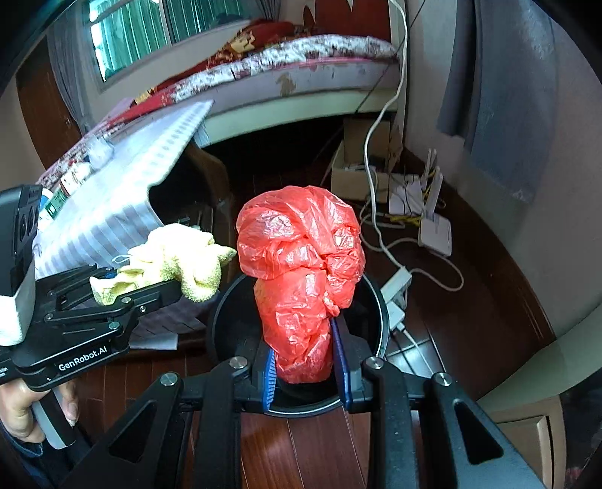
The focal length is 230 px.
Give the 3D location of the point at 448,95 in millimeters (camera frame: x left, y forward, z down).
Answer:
(-323, 338, -363)

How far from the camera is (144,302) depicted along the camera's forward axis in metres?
0.12

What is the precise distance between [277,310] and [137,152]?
1.183ft

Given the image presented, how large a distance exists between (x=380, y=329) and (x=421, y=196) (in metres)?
0.62

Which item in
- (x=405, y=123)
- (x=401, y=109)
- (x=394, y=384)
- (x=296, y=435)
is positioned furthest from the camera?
(x=405, y=123)

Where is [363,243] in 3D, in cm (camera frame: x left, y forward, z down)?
(-17.6, 65.3, -4.5)

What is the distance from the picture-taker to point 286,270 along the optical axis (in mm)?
97

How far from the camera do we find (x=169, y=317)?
338 mm

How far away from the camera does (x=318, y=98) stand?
2.111 feet

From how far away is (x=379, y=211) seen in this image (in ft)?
2.33

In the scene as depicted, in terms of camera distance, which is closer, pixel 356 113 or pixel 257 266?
pixel 257 266

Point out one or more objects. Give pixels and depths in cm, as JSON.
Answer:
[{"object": "black bin", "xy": [370, 300], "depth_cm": 30.0}, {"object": "crumpled red plastic bag", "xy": [303, 274], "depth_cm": 9.7}, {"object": "checked cover", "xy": [124, 203], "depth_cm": 17.3}]

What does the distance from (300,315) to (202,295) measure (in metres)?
0.08

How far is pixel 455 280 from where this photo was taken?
527mm

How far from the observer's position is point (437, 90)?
1.693ft

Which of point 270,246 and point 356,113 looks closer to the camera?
point 270,246

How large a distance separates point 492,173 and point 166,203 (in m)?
0.99

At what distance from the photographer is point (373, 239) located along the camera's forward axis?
654mm
